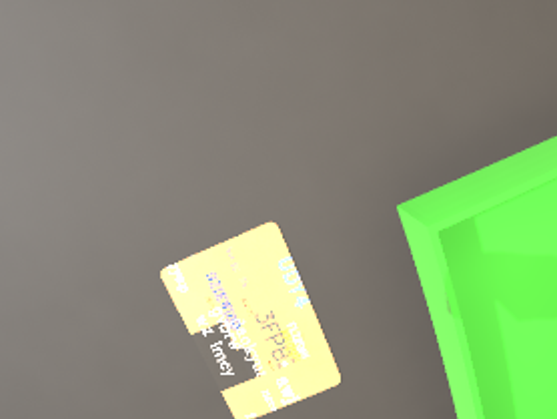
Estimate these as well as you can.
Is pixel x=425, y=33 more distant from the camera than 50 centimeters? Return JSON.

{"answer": false}

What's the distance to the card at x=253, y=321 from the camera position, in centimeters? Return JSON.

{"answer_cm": 23.9}

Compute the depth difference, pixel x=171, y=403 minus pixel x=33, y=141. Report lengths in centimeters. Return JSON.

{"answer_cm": 3.4}

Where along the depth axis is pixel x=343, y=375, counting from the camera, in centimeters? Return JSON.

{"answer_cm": 25.2}

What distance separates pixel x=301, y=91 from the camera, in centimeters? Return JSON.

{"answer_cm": 22.1}

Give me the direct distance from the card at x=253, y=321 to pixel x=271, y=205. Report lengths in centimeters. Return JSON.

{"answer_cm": 5.2}

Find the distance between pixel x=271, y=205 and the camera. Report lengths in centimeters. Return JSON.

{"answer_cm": 23.0}

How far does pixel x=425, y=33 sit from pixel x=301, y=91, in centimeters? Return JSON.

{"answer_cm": 6.0}

